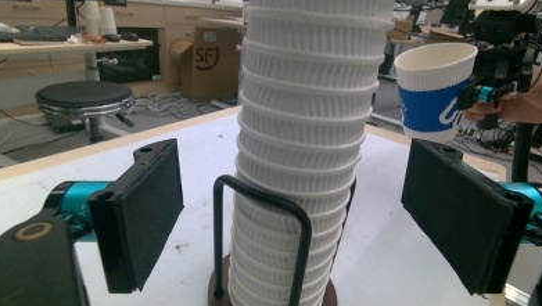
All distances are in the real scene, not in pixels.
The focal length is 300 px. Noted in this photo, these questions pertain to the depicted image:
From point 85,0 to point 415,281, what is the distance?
203.3cm

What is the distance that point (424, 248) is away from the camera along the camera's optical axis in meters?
0.337

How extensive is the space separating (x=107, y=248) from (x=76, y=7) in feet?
7.127

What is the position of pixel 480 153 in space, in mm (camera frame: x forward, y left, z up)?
(2409, -1670, 0)

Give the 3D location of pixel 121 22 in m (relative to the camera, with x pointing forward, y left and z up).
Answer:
(2.424, 1.222, 1.064)

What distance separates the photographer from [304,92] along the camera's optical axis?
0.472ft

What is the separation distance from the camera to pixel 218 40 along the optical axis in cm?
264.8

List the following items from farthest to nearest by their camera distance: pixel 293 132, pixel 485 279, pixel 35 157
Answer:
pixel 35 157, pixel 293 132, pixel 485 279

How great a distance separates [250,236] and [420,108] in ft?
0.828

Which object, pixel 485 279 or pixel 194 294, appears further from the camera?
pixel 194 294

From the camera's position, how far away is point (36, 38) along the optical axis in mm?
1283

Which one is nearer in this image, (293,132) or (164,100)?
(293,132)

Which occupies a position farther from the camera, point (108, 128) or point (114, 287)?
point (108, 128)

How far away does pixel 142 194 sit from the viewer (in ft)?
0.244

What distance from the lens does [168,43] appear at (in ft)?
9.190

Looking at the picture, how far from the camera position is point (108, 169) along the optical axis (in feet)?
1.366

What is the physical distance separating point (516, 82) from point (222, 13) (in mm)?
3191

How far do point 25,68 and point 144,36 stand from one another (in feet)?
3.833

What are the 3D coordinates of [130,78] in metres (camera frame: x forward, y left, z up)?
(2.661, 1.252, 0.669)

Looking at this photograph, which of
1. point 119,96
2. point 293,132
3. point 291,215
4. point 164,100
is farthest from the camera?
point 164,100

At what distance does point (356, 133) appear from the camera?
0.538ft

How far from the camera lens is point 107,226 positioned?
6.7 centimetres

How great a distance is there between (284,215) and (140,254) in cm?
10.9
